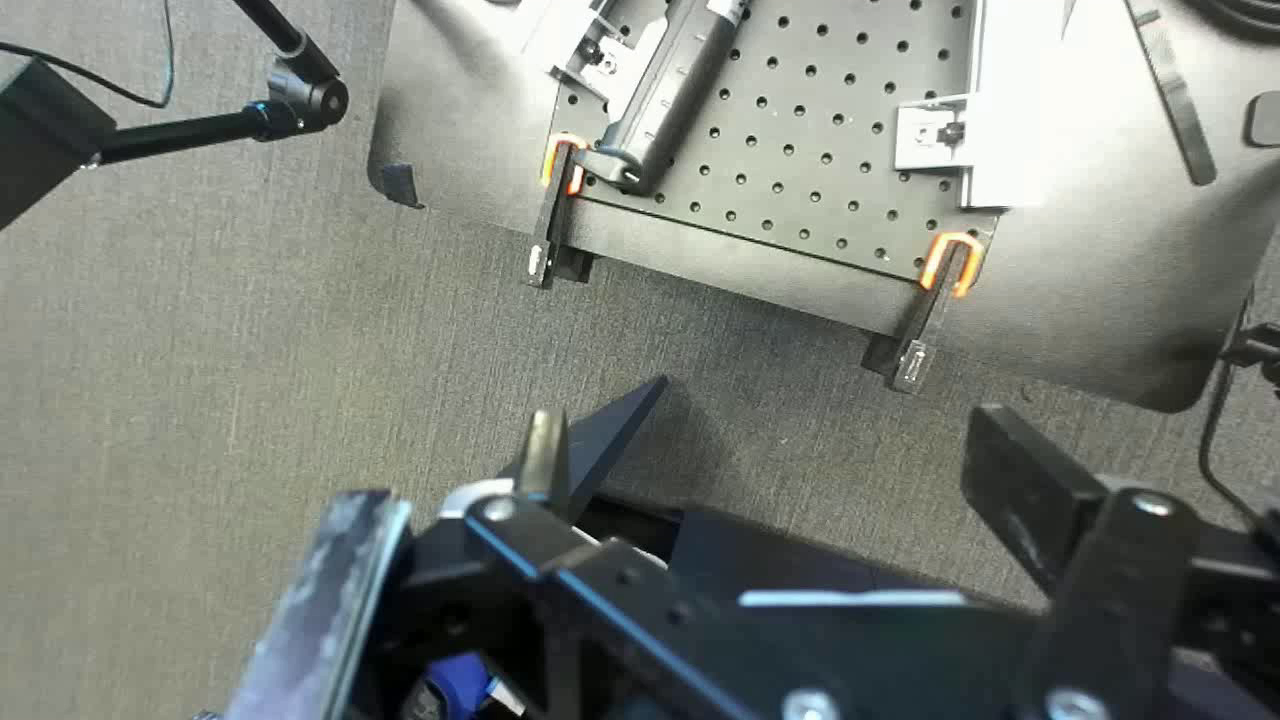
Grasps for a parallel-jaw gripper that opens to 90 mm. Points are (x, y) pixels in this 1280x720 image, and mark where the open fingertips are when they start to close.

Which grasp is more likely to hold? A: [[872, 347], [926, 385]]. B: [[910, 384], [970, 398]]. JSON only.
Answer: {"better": "A", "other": "finger_hits_object"}

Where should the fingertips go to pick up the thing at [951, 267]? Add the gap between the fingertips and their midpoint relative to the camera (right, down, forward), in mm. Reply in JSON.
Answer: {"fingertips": [[896, 300], [954, 318]], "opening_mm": 38, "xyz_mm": [185, -35, 480]}

